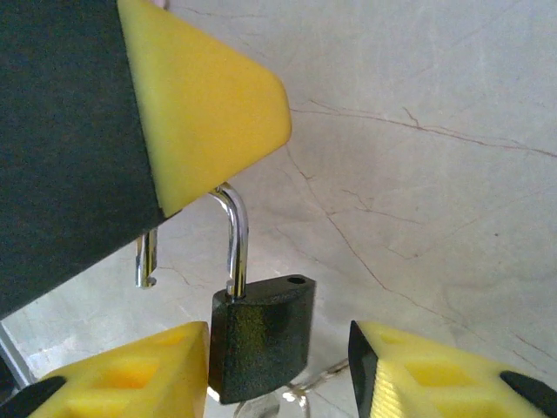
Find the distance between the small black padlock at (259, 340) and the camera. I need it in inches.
Its depth is about 3.3 in.

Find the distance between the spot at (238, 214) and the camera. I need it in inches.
Its depth is about 3.4 in.

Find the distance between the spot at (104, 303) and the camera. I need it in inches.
Its depth is about 7.5 in.

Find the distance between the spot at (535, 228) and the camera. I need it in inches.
Its depth is about 3.5 in.

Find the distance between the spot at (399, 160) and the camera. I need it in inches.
Its depth is about 4.1 in.

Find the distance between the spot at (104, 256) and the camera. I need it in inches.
Its depth is about 2.2 in.

